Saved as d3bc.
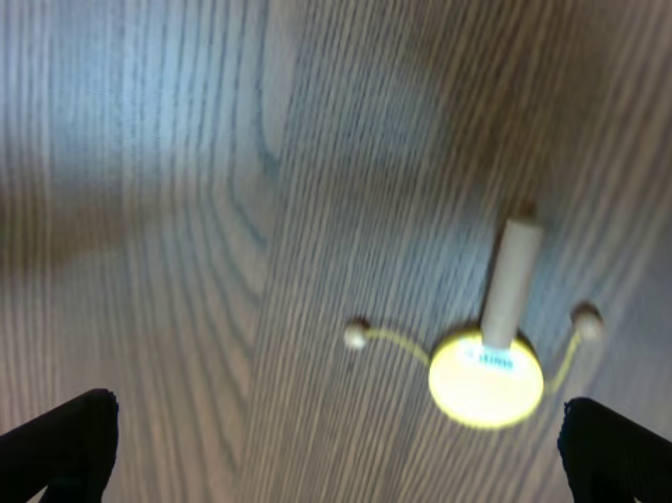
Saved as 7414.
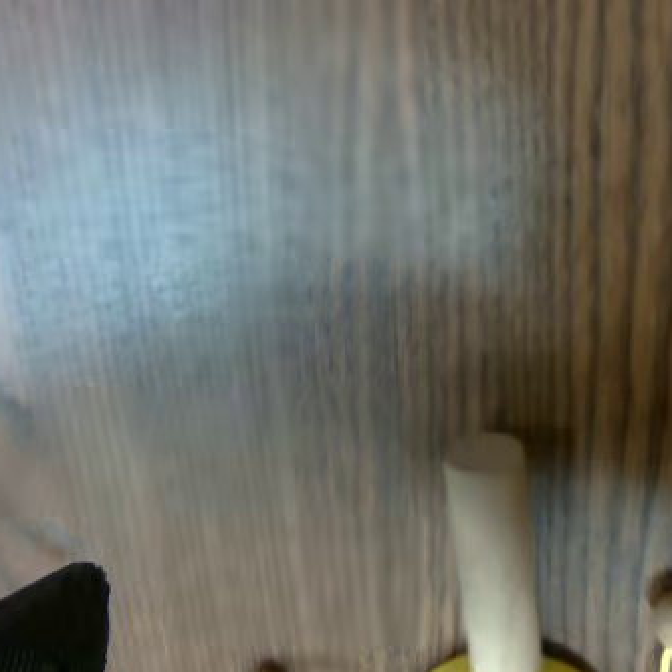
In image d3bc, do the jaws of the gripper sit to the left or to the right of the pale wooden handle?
Left
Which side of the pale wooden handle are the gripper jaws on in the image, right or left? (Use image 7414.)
Left
